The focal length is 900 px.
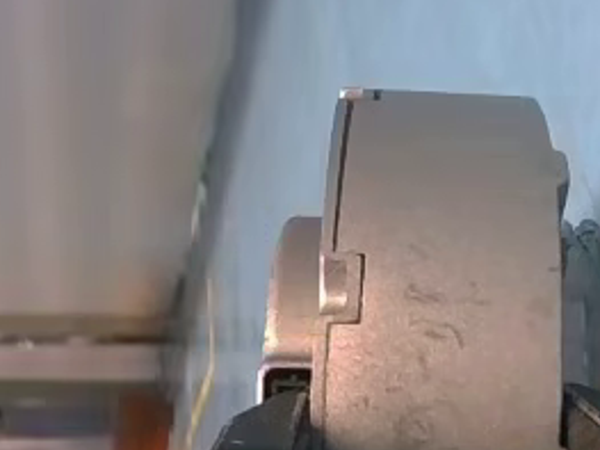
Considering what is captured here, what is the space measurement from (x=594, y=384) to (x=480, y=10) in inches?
7.50

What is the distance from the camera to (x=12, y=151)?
88.1cm

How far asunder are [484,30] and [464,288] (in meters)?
0.19

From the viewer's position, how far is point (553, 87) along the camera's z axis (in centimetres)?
22.0

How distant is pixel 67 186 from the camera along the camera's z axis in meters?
0.92

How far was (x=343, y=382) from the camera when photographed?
0.293ft

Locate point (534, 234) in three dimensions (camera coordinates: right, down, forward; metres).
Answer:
(0.025, 0.001, 0.094)

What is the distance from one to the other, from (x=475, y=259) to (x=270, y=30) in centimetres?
55.5

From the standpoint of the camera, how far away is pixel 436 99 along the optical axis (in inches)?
4.38

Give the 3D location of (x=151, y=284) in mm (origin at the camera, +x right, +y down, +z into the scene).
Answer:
(-167, 69, 1029)

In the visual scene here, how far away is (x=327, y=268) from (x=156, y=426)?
1012mm

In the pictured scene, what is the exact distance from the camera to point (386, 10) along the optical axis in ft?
1.21

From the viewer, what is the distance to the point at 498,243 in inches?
3.69

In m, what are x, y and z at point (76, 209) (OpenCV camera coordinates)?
(-0.228, -0.015, 0.938)

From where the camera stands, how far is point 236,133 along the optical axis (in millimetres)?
761

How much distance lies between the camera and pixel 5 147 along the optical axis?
879 mm

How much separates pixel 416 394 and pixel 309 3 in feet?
1.47

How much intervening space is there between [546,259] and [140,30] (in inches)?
28.92
